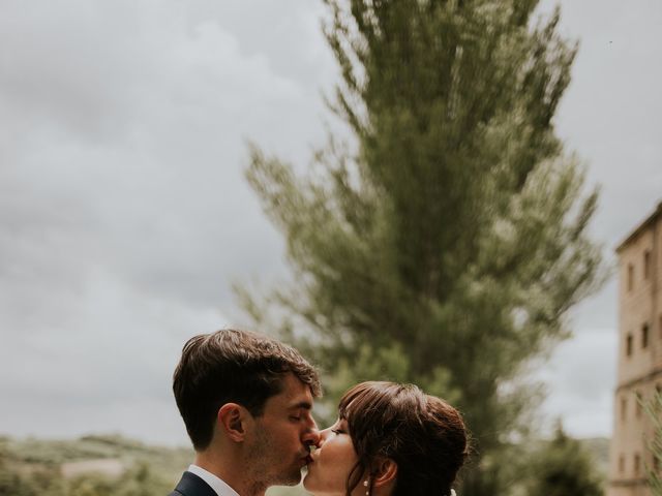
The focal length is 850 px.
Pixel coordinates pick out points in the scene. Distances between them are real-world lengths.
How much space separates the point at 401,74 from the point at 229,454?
11.8 m

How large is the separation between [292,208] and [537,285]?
14.3ft

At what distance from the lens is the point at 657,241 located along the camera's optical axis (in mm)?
20797

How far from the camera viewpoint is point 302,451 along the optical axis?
2.76m

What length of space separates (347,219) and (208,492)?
1215cm

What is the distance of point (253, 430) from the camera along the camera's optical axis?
2.63 metres

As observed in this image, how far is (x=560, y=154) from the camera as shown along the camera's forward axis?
14.5 meters

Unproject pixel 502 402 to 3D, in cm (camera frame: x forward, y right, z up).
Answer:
(1378, 277, -250)

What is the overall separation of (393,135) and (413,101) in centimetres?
72

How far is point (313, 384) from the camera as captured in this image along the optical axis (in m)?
2.82

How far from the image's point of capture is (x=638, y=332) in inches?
834

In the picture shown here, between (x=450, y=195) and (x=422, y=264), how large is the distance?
119 centimetres

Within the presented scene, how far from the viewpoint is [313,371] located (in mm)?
2820

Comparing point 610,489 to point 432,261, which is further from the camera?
point 610,489

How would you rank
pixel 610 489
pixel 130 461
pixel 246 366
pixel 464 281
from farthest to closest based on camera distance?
1. pixel 610 489
2. pixel 130 461
3. pixel 464 281
4. pixel 246 366

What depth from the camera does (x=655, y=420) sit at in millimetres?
3459

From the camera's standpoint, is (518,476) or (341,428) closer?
(341,428)

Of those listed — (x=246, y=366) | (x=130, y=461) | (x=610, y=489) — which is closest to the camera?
(x=246, y=366)

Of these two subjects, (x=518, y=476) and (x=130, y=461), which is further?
(x=130, y=461)

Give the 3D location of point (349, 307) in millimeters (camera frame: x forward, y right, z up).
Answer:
(14242, 302, -993)

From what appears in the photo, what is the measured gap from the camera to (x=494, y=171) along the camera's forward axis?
13.8m

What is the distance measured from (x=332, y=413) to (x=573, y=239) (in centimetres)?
541

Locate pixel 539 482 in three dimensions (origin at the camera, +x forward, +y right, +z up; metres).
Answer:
(17.80, 4.35, -4.89)
